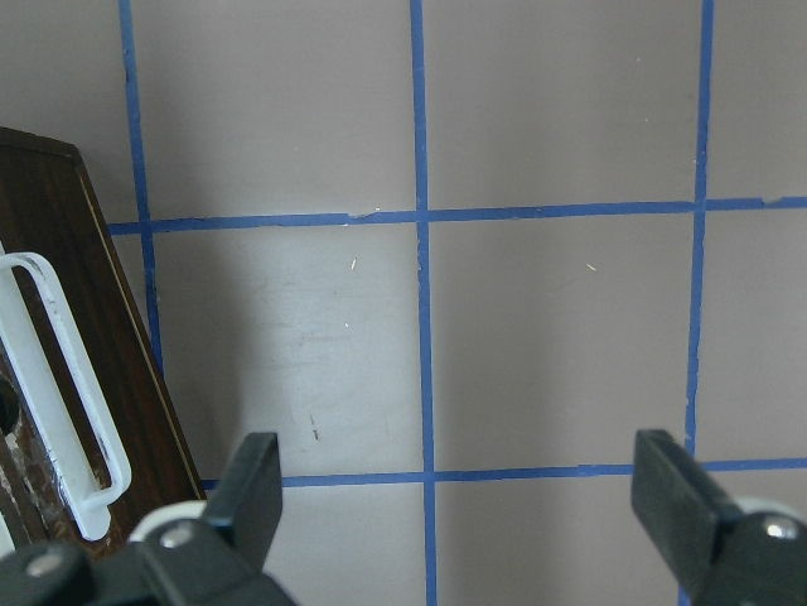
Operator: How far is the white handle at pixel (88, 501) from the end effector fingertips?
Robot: 31 cm.
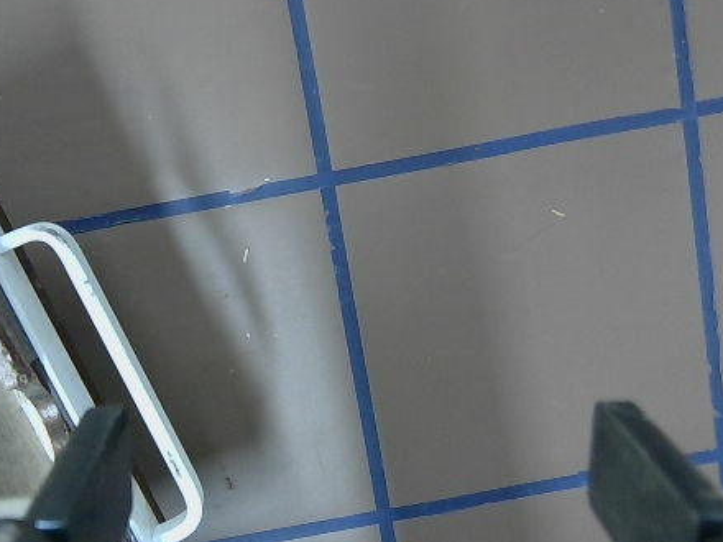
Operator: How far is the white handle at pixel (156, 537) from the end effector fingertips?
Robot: 25 cm.
